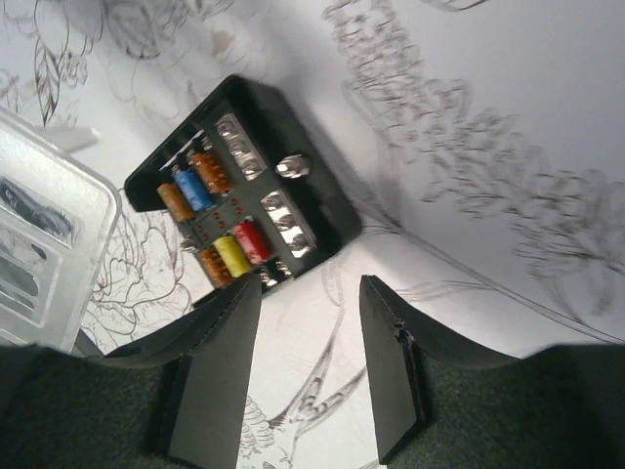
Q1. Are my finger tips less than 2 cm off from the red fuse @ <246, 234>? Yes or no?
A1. No.

